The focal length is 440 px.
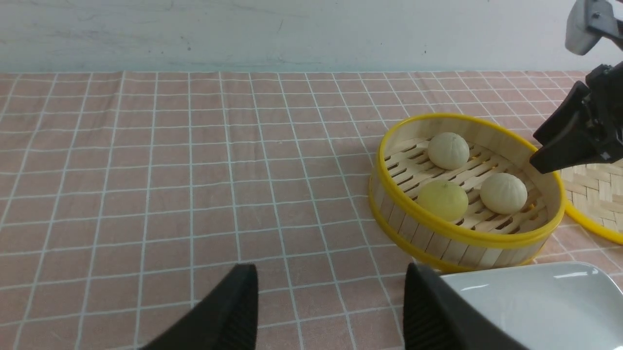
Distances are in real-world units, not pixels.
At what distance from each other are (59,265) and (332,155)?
34.4cm

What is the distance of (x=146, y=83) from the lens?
0.669 m

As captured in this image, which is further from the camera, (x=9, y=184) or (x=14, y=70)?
(x=14, y=70)

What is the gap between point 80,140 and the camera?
1.836 feet

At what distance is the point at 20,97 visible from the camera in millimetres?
609

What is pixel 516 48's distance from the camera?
82.9 centimetres

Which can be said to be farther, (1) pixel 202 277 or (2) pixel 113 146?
(2) pixel 113 146

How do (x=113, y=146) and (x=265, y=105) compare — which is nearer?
(x=113, y=146)

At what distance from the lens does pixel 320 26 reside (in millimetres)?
724

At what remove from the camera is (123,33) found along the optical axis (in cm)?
67.5

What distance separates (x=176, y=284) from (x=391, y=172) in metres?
0.286

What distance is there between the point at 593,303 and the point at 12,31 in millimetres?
836

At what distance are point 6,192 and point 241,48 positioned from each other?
39.7 cm

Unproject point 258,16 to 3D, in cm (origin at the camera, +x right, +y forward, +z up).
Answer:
(-8.8, 69.3, 25.8)

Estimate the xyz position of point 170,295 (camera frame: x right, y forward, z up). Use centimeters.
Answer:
(-13.7, 42.0, -11.0)

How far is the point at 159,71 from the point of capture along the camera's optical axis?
28.26 inches

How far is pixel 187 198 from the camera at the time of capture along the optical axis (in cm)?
51.3

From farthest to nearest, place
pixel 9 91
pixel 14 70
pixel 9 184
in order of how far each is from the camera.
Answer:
pixel 14 70 > pixel 9 91 > pixel 9 184

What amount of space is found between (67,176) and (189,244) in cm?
17.7

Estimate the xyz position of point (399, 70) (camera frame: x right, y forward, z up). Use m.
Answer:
(0.157, 0.811, 0.202)

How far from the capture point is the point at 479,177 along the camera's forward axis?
0.572 metres

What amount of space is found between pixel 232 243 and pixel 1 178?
10.86 inches

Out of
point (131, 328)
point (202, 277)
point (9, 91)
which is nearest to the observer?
point (131, 328)
